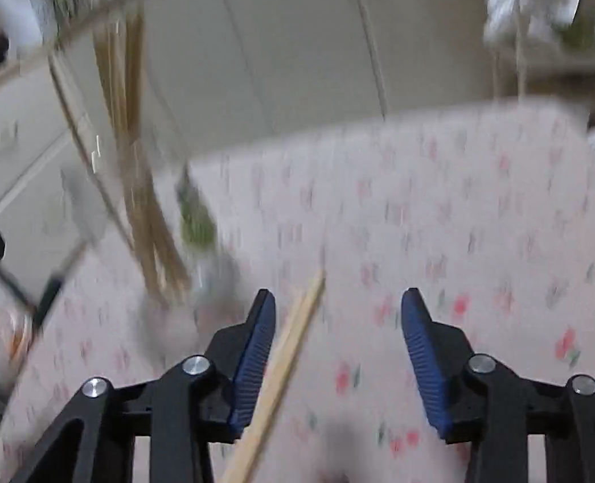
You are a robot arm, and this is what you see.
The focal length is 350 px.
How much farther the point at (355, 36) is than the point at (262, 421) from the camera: 27.2 inches.
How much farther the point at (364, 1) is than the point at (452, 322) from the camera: 23.7 inches.
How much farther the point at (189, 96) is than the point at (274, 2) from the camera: 11.0 inches.
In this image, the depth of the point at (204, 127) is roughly 46.6 inches.
